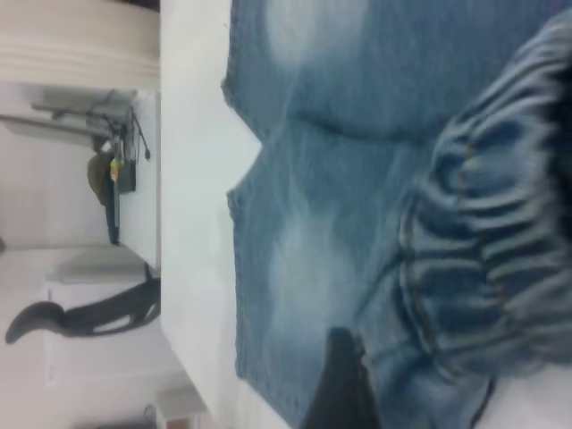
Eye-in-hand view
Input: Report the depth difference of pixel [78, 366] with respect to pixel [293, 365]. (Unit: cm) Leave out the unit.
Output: 252
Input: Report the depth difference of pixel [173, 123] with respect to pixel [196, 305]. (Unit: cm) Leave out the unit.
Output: 11
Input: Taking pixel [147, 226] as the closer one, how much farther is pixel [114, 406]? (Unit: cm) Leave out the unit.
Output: 135
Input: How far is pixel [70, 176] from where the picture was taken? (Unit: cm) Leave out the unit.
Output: 279
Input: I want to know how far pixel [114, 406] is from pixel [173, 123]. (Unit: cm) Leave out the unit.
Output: 279
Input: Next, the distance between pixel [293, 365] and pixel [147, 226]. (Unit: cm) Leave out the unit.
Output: 151
